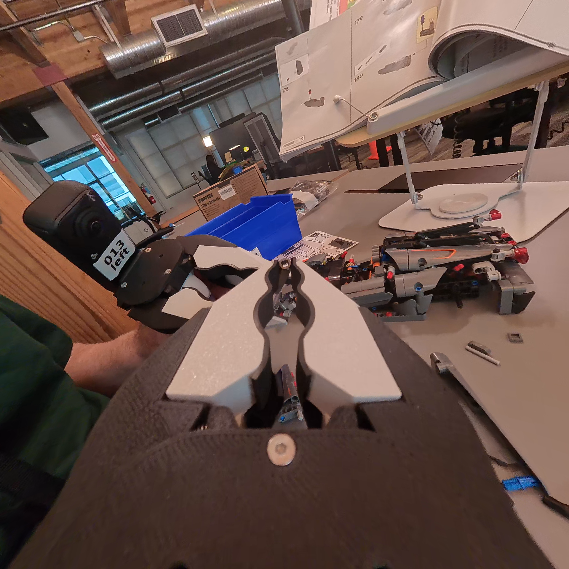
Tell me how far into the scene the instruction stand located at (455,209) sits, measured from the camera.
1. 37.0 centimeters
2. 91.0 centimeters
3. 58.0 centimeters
1
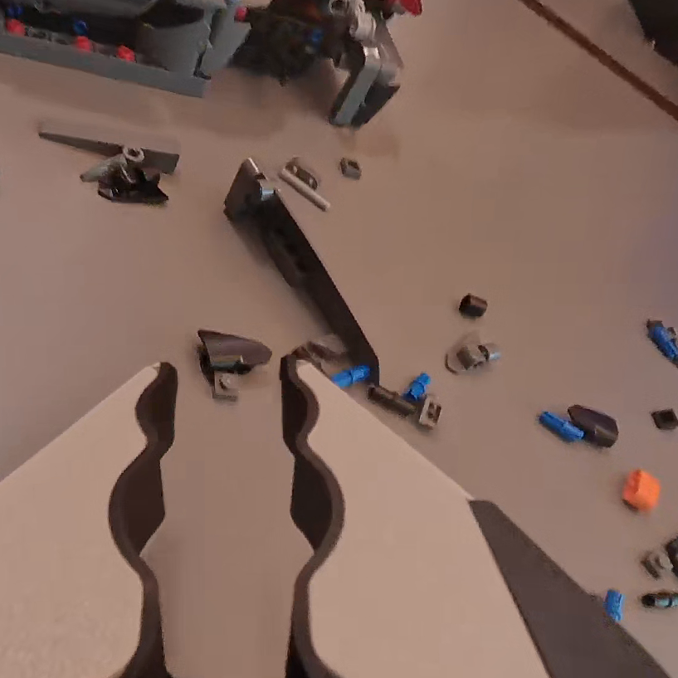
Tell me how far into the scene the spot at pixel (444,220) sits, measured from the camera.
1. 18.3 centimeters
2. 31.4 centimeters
2
